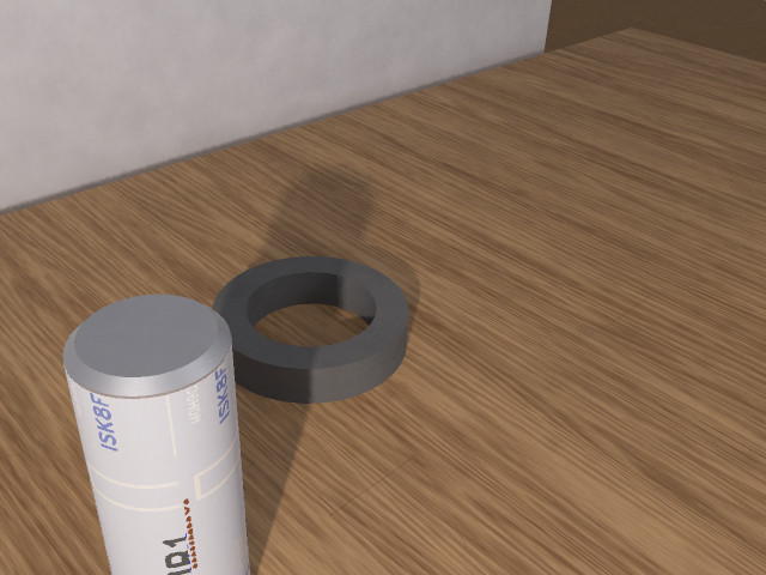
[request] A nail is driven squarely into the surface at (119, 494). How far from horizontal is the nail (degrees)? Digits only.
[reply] 0
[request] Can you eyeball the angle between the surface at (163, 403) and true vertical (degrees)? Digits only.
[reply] 0
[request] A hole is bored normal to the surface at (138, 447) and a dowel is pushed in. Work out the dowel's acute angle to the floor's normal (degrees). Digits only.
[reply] 90
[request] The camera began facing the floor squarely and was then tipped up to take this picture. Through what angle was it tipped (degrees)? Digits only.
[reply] 57
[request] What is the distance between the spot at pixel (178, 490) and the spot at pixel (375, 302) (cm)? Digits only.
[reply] 22.6
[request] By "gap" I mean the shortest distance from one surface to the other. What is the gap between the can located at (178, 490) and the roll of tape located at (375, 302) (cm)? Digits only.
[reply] 9.6
